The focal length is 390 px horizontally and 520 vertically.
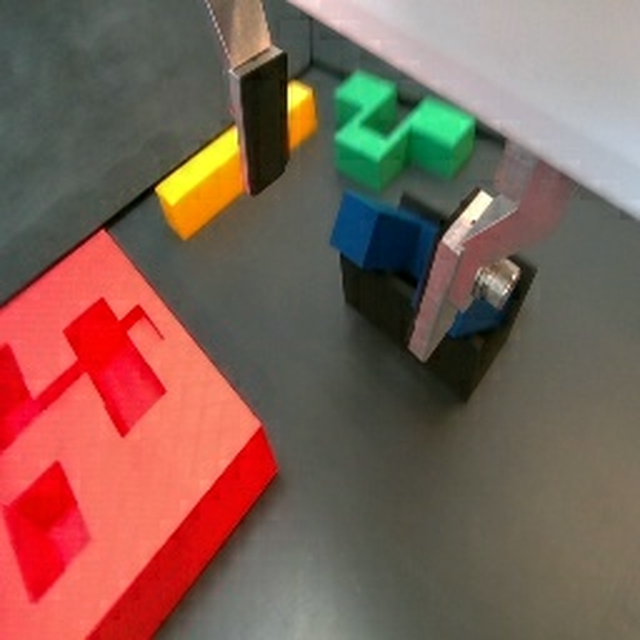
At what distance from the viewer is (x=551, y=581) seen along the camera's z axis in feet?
0.715

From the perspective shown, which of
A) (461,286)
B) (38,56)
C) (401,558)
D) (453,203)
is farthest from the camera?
(38,56)

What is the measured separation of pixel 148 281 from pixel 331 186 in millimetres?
205

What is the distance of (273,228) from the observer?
404 millimetres

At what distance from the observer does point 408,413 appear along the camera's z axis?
282mm

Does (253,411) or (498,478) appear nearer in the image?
(498,478)

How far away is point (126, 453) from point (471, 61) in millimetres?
238

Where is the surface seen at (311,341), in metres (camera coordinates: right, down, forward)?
(-0.001, 0.011, 0.326)

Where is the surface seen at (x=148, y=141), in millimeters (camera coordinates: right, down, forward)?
(-195, -163, 464)

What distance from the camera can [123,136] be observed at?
1.484 feet

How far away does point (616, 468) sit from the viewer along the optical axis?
24.2 centimetres

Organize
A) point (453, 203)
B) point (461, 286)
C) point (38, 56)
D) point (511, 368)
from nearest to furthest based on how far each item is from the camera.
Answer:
1. point (461, 286)
2. point (511, 368)
3. point (453, 203)
4. point (38, 56)

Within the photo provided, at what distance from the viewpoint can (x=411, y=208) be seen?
0.341m

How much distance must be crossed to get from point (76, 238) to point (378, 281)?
34.2 centimetres

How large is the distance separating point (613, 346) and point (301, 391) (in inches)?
9.11

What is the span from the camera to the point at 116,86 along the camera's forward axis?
0.450m

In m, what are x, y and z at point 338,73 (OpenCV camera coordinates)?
(0.037, -0.264, 0.550)

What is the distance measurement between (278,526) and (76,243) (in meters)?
0.338

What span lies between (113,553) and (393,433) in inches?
7.09

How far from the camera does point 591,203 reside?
1.171 feet

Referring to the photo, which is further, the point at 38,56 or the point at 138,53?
the point at 138,53

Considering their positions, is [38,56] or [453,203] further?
[38,56]

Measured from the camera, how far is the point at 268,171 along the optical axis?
15.8 centimetres
